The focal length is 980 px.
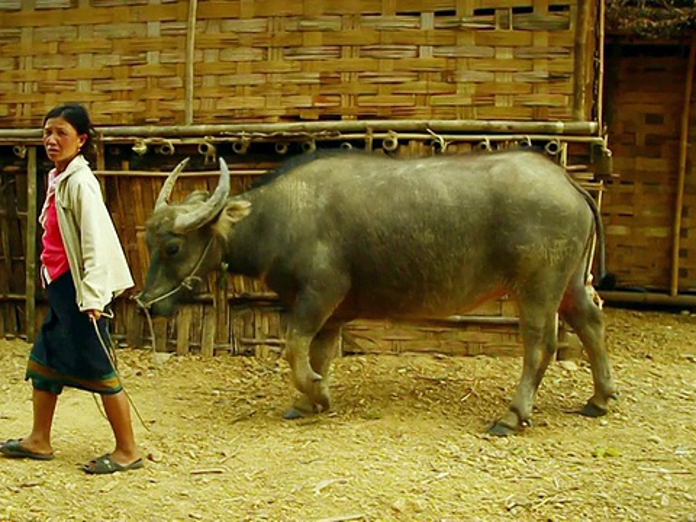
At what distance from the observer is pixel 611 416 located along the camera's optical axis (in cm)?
611

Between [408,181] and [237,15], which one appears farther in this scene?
[237,15]

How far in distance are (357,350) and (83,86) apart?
2963 millimetres

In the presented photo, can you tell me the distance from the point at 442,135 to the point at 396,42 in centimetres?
76

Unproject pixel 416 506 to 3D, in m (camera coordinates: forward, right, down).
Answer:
(4.49, 0.31, 1.12)

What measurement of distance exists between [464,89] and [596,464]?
310 cm

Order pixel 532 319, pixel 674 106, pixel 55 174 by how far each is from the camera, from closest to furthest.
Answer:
pixel 55 174, pixel 532 319, pixel 674 106

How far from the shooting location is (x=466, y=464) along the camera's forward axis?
202 inches

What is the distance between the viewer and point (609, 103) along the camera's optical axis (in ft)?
31.9

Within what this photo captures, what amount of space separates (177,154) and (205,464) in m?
3.16

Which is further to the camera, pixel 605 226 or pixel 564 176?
pixel 605 226

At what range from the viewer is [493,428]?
18.8ft

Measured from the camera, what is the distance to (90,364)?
4733 mm

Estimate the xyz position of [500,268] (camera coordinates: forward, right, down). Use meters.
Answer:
(5.81, 0.89, 0.05)

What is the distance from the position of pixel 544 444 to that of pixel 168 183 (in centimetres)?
269

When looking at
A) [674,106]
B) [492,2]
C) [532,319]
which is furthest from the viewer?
[674,106]

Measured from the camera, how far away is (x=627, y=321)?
9.50 meters

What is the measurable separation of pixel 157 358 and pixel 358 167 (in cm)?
250

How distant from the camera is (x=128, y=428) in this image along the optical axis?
16.1 ft

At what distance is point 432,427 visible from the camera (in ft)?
19.1

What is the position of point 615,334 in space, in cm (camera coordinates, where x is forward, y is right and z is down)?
(890, 238, 65)

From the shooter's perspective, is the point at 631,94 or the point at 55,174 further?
the point at 631,94

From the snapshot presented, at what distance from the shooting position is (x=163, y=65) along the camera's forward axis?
24.6 feet
